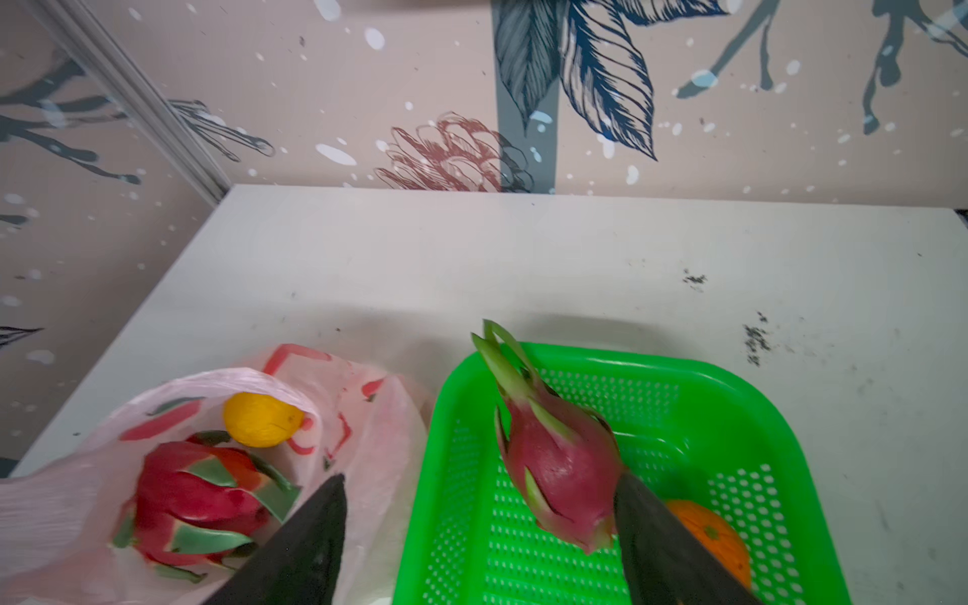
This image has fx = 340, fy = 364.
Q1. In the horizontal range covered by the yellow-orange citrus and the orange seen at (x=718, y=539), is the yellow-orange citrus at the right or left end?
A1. left

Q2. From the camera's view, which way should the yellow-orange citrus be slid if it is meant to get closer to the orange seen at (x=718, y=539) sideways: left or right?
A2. right

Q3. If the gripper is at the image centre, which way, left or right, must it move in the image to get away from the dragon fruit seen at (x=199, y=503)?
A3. right

